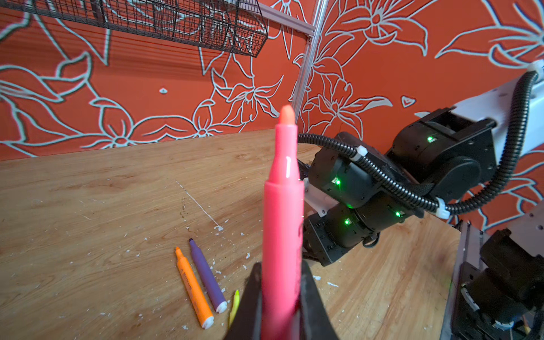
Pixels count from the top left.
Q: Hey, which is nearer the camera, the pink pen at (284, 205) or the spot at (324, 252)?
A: Should be the pink pen at (284, 205).
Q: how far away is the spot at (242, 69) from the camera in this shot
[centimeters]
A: About 66.6 cm from the camera.
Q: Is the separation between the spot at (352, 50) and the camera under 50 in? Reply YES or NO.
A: YES
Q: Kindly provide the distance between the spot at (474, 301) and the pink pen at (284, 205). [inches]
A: ~18.9 in
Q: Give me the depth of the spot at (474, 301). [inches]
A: About 13.0 in.
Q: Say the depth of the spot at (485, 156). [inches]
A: The camera is 6.9 in from the spot at (485, 156).
